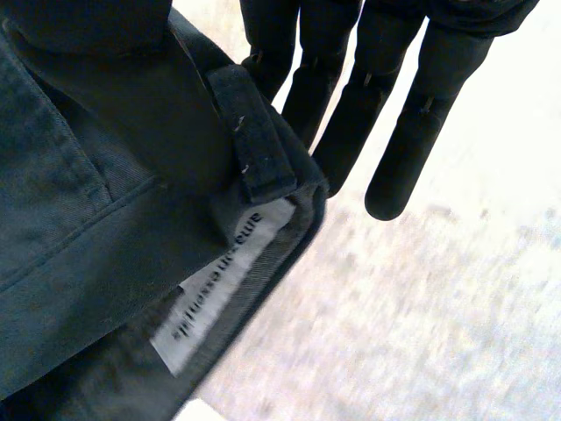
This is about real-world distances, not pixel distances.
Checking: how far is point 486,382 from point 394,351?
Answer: 15.5 centimetres
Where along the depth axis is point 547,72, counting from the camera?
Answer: 62.8 centimetres
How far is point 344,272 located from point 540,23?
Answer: 59.3 centimetres
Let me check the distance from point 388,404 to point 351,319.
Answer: 15.7 centimetres
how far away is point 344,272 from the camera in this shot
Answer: 66.1 centimetres
